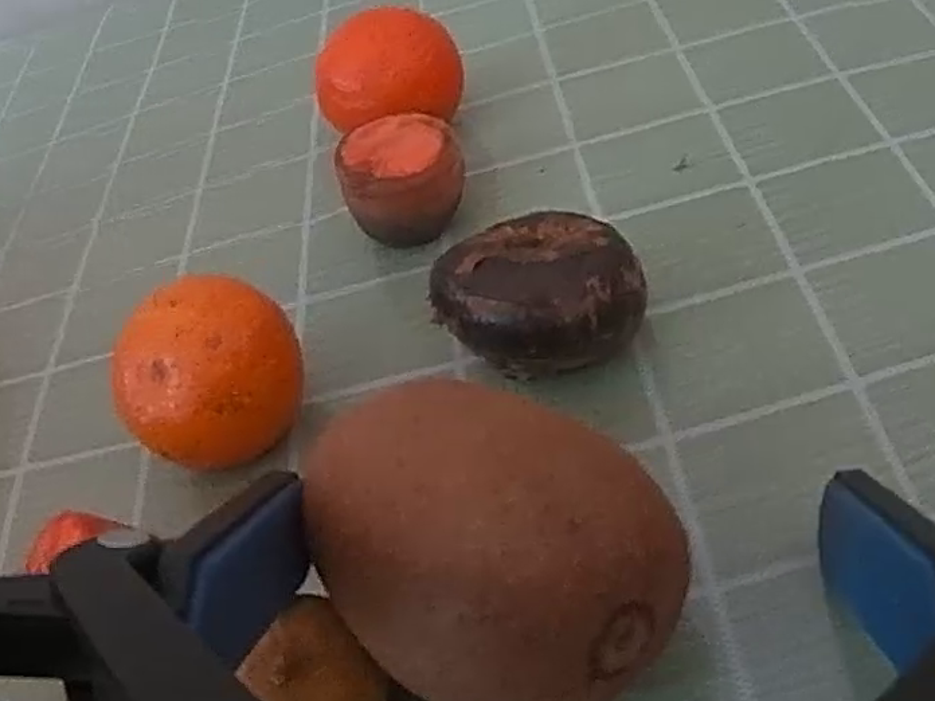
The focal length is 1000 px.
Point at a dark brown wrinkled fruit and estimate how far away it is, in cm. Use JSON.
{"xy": [539, 293], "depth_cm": 17.8}
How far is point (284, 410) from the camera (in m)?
0.186
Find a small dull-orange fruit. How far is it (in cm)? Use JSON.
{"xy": [315, 669], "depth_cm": 13.1}
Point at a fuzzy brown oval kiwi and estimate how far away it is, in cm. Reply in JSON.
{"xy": [499, 555], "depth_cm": 11.8}
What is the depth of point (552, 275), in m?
0.179
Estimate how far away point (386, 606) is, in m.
0.122
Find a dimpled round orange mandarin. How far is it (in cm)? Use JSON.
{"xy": [210, 374], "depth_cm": 17.5}
